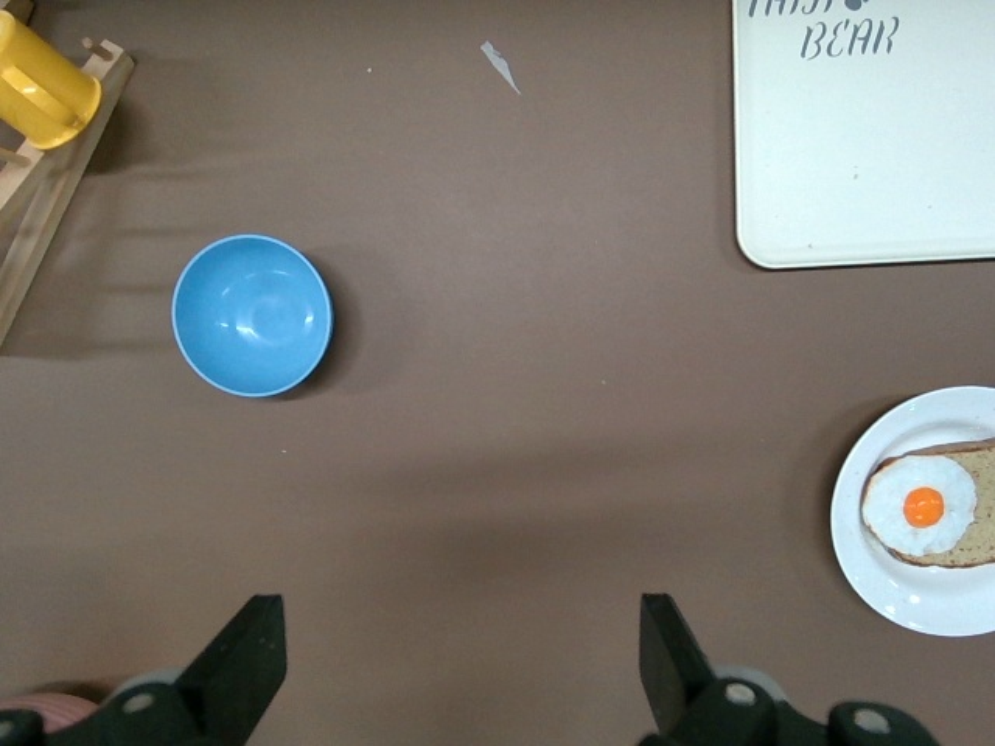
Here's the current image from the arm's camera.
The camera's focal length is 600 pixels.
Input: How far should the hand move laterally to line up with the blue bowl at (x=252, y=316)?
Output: left 8.5 inches
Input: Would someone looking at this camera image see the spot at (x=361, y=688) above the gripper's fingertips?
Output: no
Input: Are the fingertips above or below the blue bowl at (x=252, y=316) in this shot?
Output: below
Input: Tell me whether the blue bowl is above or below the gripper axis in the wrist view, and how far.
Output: up 3.4 inches
